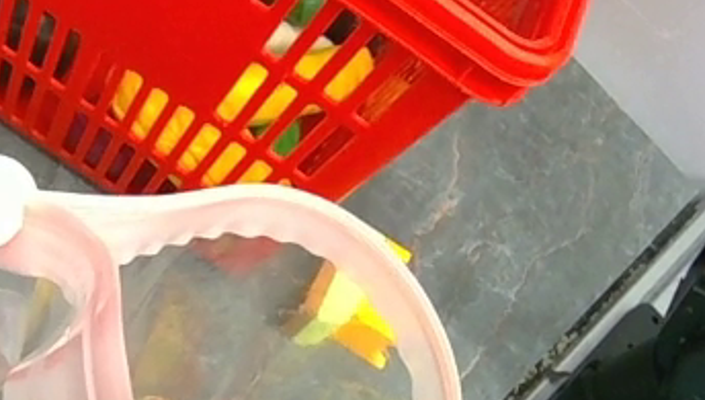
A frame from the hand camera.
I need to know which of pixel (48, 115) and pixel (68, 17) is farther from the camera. pixel (48, 115)
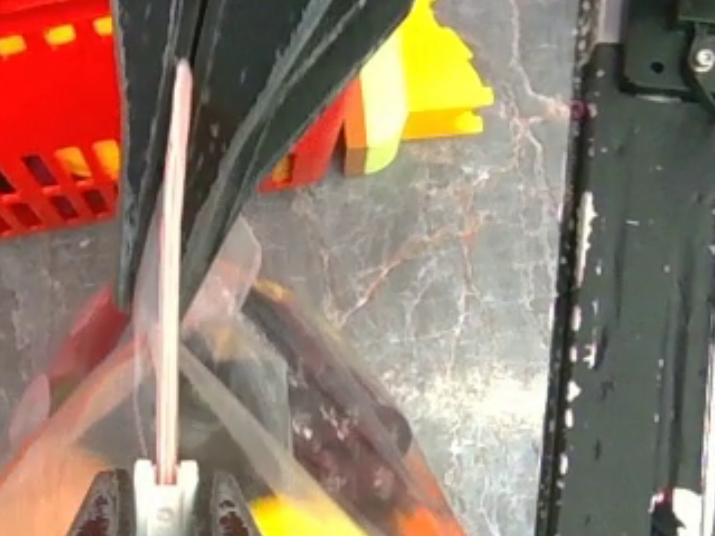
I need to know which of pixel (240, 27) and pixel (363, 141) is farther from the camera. pixel (363, 141)
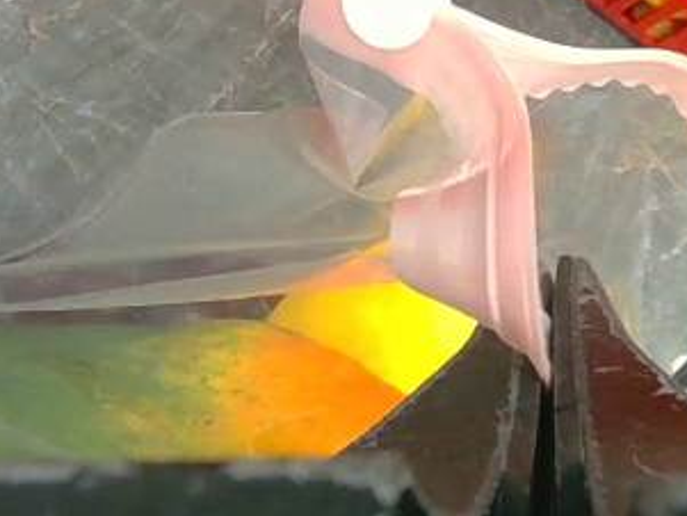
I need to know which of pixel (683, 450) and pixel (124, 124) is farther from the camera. pixel (124, 124)
